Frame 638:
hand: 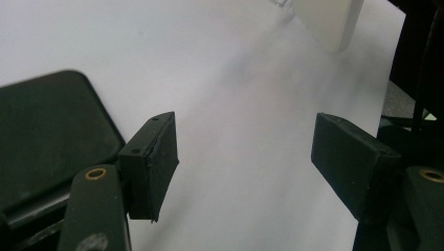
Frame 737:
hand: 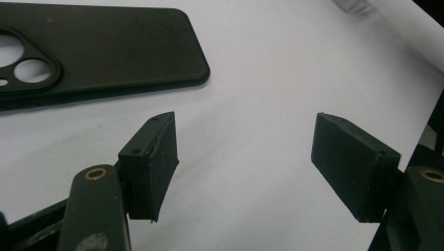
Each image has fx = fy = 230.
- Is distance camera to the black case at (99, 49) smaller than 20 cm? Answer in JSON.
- {"value": true}
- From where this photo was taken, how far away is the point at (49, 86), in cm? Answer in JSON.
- {"value_cm": 13.2}
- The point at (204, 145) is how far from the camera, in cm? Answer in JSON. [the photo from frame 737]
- {"value_cm": 16.3}
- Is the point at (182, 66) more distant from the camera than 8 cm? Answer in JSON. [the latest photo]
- {"value": true}
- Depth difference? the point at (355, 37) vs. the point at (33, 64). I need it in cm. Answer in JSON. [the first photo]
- {"value_cm": 15.9}
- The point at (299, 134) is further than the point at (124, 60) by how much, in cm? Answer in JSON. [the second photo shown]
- {"value_cm": 4.0}
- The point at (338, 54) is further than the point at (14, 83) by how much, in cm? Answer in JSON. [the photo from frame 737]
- {"value_cm": 14.7}
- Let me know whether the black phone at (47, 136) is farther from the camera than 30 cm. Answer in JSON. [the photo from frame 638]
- {"value": false}
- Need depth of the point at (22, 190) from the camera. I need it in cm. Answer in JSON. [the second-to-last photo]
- {"value_cm": 12.1}
